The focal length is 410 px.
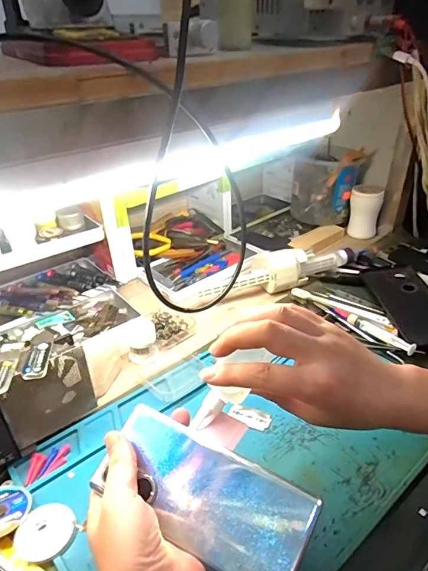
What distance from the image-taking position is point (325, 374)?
0.926ft

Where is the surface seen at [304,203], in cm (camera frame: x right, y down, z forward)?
(16.3, -14.4, 74.7)

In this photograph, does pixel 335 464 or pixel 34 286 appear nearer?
pixel 335 464

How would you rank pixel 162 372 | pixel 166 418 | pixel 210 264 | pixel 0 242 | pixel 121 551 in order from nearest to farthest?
1. pixel 121 551
2. pixel 166 418
3. pixel 162 372
4. pixel 0 242
5. pixel 210 264

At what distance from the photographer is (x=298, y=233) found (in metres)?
0.74

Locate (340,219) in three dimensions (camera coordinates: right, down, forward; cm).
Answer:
(22.8, -11.5, 74.5)

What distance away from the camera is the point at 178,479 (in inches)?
11.43

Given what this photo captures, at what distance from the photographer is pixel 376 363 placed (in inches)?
12.58

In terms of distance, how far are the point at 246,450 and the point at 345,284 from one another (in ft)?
1.02

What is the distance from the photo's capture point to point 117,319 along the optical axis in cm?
55.1

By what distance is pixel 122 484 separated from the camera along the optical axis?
0.878 ft

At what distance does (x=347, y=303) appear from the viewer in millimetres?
553

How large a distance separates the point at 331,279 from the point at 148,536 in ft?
1.48

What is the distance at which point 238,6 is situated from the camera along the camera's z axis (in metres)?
0.43

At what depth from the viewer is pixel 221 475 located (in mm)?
284

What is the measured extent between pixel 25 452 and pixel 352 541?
288 millimetres

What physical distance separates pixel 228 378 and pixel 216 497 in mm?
82

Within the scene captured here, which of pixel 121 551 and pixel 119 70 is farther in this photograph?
pixel 119 70

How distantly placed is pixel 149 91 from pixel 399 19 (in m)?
0.35

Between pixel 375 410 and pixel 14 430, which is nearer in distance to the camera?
pixel 375 410

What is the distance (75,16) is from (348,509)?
48.7cm

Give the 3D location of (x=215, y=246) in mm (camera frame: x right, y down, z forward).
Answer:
(3, -61, 687)

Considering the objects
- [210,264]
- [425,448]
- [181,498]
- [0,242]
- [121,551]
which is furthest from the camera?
[210,264]
